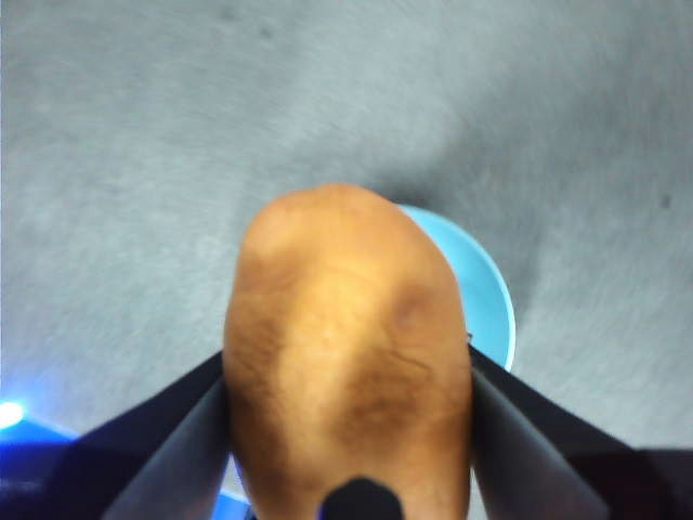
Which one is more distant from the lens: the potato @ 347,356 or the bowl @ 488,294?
bowl
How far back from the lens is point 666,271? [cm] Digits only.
28
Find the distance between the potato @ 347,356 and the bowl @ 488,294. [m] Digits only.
0.17
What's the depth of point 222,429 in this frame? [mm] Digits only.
106
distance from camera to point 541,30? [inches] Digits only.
11
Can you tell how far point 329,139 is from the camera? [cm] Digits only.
28
